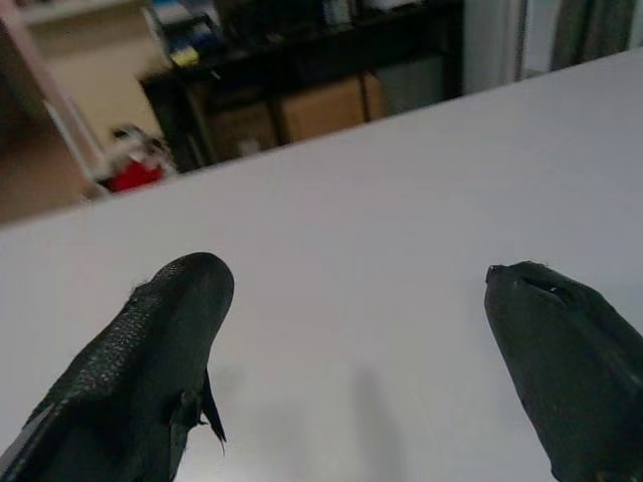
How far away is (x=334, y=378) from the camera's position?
228mm

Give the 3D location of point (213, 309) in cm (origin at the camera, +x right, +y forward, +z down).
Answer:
(-2.4, 9.0, 1.5)

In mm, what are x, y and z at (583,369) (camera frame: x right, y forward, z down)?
(44, 68, 21)

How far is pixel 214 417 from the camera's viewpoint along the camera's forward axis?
0.10m

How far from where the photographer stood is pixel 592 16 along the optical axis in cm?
107.8

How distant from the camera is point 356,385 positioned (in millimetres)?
222

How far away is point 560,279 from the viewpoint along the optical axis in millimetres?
80

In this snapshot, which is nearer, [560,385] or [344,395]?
[560,385]

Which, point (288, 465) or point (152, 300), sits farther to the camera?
point (288, 465)

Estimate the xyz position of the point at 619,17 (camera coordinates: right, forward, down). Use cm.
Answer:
(72.8, 100.1, -55.8)

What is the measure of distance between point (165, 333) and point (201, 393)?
2.1cm

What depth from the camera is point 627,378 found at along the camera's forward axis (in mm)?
61

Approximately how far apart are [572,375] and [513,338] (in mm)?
20

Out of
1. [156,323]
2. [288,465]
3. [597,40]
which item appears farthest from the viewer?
[597,40]

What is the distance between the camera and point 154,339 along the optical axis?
0.218 feet

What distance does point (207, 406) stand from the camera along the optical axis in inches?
3.54

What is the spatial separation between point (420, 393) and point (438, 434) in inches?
0.90

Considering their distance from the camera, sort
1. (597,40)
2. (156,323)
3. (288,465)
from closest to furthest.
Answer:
(156,323)
(288,465)
(597,40)

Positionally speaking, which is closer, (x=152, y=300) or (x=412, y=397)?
(x=152, y=300)

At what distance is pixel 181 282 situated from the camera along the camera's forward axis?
0.08 meters

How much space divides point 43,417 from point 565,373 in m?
0.08

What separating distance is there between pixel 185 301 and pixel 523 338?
69 mm
